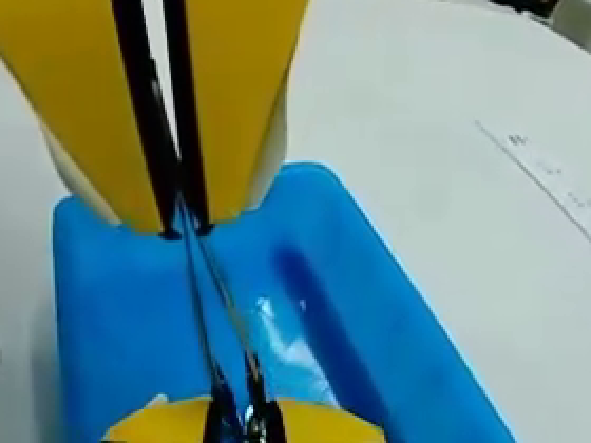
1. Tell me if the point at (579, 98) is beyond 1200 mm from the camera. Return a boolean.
false
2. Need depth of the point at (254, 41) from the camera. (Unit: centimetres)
It's 5 cm away.
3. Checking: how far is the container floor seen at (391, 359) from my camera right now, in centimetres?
Somewhere near 16 cm.
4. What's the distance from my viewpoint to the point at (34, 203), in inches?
Estimated at 9 in.
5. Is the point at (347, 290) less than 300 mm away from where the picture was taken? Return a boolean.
true
